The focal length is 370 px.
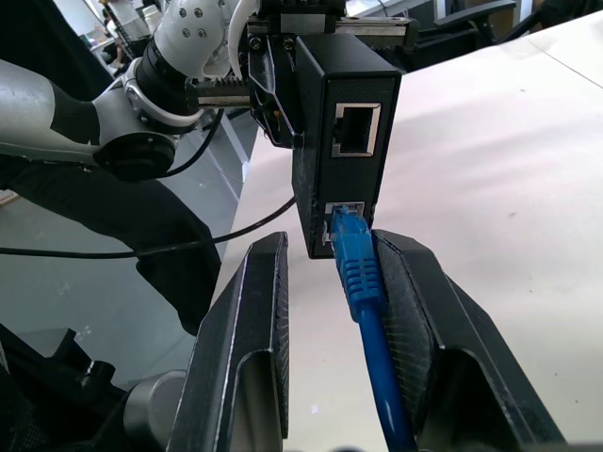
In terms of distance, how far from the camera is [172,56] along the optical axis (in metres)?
0.243

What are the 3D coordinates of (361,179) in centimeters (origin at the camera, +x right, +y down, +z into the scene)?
(1.9, -1.3, 11.0)

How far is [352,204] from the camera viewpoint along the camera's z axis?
0.377ft

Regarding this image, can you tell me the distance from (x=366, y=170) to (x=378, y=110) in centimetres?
1.8

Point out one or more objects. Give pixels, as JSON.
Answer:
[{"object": "blue Ethernet cable", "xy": [363, 283]}]

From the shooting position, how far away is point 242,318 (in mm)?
63

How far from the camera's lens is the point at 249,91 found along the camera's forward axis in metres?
0.157

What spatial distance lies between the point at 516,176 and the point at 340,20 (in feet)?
0.779

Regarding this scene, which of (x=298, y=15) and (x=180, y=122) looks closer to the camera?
(x=298, y=15)

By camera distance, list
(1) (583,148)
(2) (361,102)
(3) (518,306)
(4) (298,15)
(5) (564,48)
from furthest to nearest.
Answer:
(5) (564,48) → (1) (583,148) → (3) (518,306) → (4) (298,15) → (2) (361,102)

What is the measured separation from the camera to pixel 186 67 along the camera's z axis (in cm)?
25.0

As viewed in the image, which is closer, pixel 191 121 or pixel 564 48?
pixel 191 121

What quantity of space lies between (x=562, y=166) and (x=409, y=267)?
0.998 ft

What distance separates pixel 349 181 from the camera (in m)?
0.110

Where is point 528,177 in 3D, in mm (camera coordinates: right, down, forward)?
(190, -39, 303)

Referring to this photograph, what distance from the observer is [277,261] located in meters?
0.079

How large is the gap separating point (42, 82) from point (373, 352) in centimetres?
31.0

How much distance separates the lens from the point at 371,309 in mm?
78
